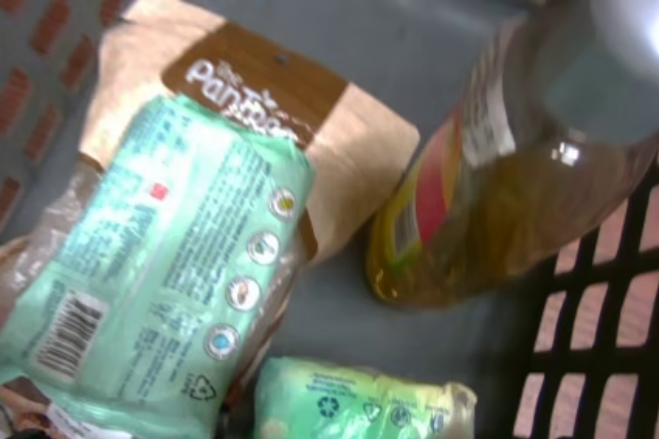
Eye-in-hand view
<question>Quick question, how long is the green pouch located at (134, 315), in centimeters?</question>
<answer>12.0 cm</answer>
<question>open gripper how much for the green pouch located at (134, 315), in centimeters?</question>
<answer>7.2 cm</answer>
